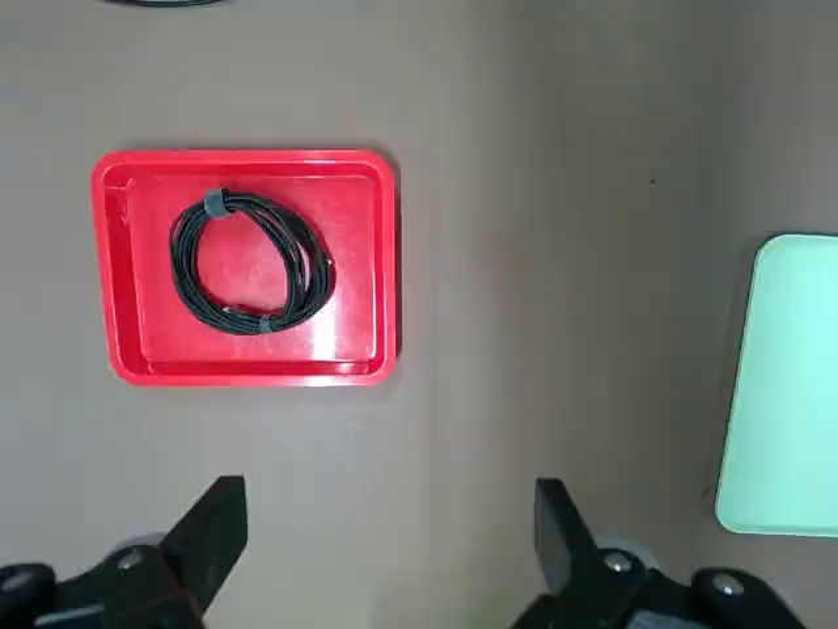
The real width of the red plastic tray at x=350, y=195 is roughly thirty-three centimetres.
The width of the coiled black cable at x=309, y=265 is eighteen centimetres.
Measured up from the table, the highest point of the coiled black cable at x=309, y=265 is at five centimetres.
